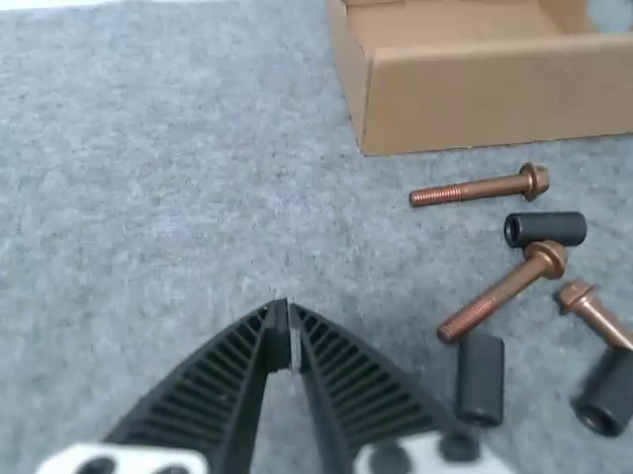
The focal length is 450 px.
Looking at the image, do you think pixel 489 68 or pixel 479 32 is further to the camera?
pixel 479 32

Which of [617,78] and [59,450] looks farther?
[617,78]

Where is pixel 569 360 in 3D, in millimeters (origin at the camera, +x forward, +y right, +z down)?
(197, 112, 54)

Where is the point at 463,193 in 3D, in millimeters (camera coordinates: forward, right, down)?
(247, 82, -25)

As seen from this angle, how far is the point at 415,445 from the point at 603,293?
188mm

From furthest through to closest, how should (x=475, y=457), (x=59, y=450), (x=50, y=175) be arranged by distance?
(x=50, y=175) → (x=59, y=450) → (x=475, y=457)

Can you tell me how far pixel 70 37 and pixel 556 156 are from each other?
37.0cm

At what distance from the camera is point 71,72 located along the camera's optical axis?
1.075ft

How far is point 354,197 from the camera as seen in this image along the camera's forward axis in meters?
0.255

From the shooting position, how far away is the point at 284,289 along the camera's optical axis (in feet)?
0.715

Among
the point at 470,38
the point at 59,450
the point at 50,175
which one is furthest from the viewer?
the point at 470,38

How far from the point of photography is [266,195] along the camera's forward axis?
10.07 inches

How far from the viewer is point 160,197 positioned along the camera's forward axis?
0.254 metres

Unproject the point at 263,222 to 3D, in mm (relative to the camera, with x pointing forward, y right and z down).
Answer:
(244, -28, -8)

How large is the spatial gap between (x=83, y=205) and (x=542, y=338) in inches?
9.63

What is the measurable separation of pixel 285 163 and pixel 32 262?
0.145m

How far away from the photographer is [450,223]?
0.799 feet

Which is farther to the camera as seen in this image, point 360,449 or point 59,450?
point 59,450

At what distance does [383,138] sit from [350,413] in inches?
7.95

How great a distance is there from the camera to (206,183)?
0.262 meters

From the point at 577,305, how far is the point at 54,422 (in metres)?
0.228

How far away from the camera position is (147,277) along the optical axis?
0.728 feet

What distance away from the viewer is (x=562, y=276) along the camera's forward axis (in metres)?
0.223
